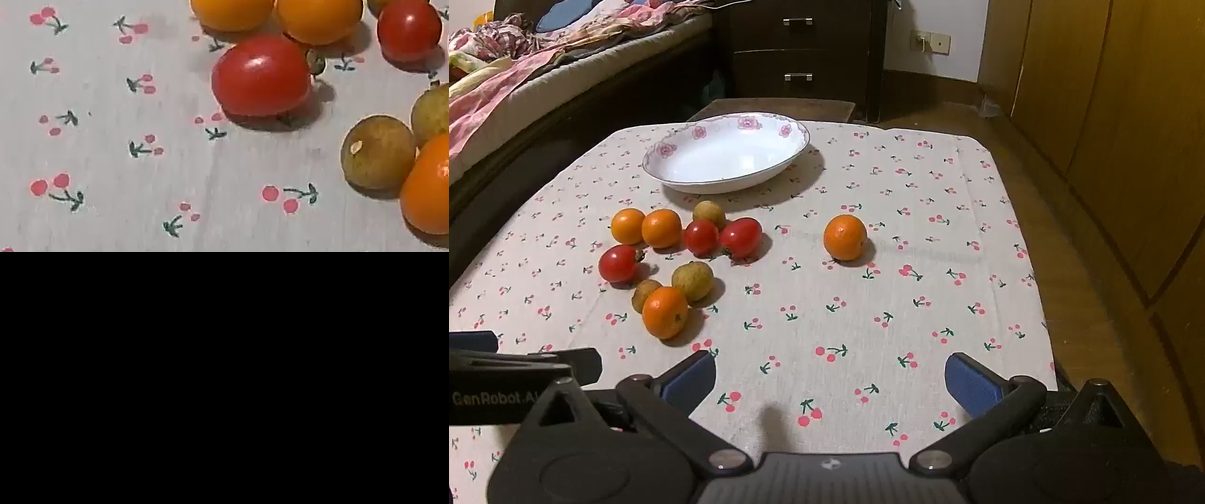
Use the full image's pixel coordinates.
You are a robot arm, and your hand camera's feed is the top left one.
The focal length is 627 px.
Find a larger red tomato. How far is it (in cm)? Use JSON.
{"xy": [262, 75], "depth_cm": 22.3}
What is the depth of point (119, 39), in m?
0.262
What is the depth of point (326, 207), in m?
0.218
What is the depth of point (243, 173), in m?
0.225
